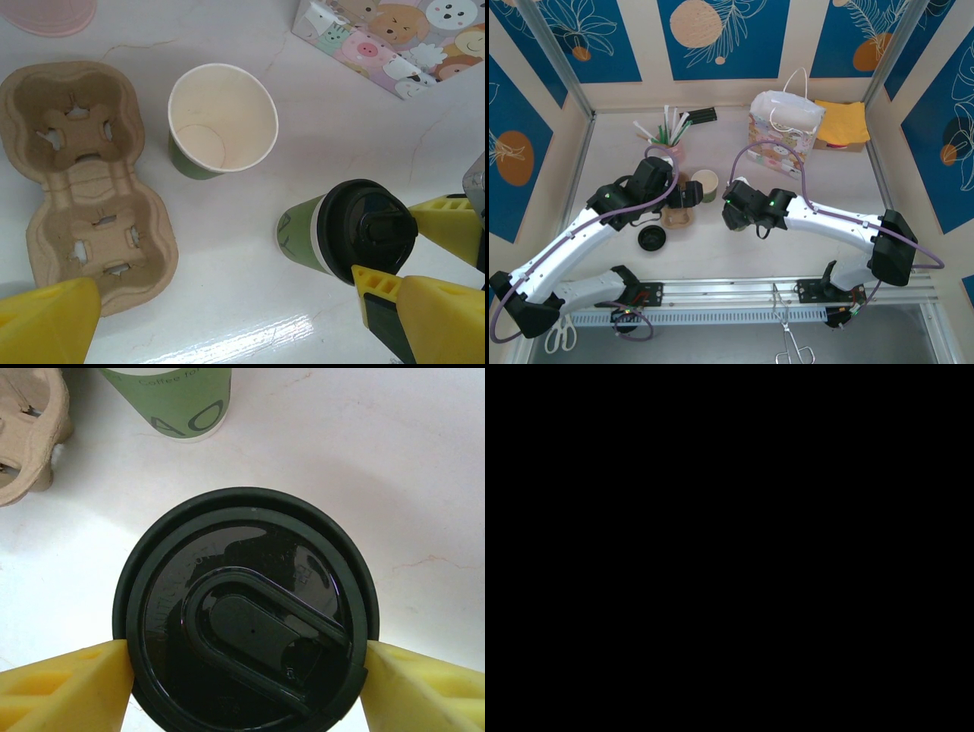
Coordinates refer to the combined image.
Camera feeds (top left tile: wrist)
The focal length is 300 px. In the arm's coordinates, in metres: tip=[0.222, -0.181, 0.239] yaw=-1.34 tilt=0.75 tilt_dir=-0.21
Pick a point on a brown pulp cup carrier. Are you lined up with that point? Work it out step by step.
Brown pulp cup carrier: pixel (84, 190)
Going straight down, the gripper lands at: (171, 264)
Error right in the picture ≈ -0.072 m
Error up in the picture ≈ 0.060 m
Picture right, in the arm's axes = (cos(yaw), sin(yaw)) = (cos(-1.34), sin(-1.34)) = (0.229, -0.973)
Picture up, in the arm's axes = (-sin(yaw), cos(yaw)) = (0.973, 0.229)
Move = error right * picture right + error up * picture up = -0.072 * (0.229, -0.973) + 0.060 * (0.973, 0.229) = (0.042, 0.084) m
Goal = tip + move = (0.222, -0.181) + (0.042, 0.084) = (0.264, -0.097) m
Distance to move = sqrt(0.042^2 + 0.084^2) = 0.094 m
Lined up (within 0.02 m)? 0.094 >= 0.02, so no
